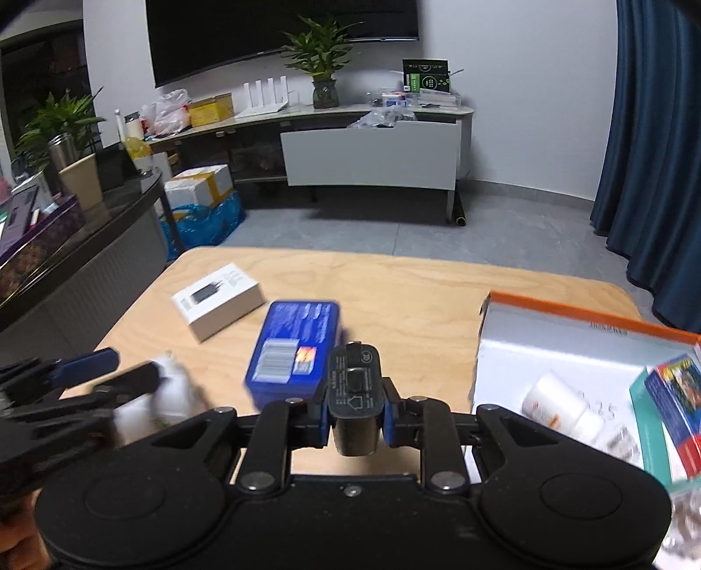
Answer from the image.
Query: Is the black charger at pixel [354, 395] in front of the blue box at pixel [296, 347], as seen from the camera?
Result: Yes.
